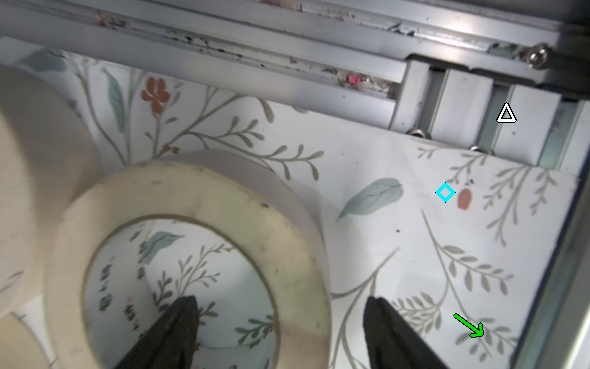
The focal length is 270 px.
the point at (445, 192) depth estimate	12.2 cm
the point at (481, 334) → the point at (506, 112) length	9.7 cm
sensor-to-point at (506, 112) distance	13.1 cm
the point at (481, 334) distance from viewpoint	13.1 cm
